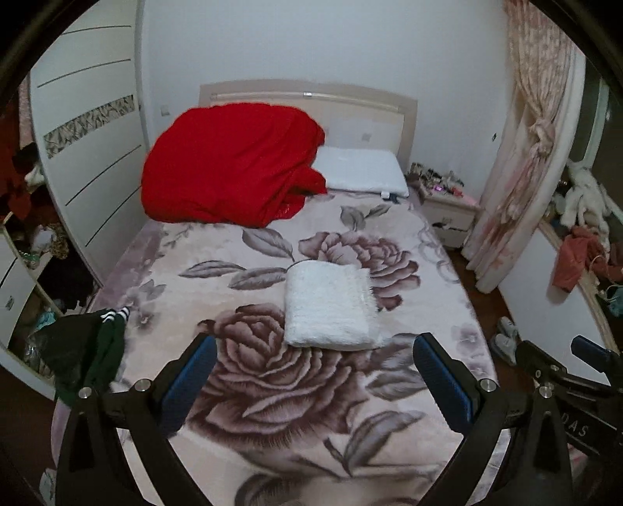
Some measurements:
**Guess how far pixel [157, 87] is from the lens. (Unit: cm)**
100.5

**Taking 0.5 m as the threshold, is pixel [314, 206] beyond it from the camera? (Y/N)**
Y.

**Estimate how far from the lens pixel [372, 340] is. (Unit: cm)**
53.6

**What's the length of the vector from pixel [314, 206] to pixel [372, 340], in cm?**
66.7

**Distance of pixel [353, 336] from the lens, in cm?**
52.4

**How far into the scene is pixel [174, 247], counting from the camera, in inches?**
31.8

